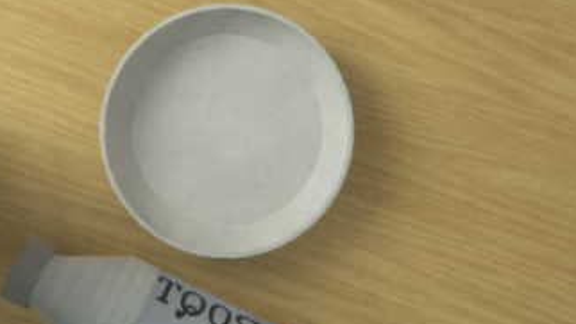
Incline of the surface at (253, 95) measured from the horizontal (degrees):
0 degrees
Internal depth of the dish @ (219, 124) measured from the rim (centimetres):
1.5 centimeters
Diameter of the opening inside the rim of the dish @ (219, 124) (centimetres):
11.7 centimeters
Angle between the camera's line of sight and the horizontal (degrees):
85 degrees
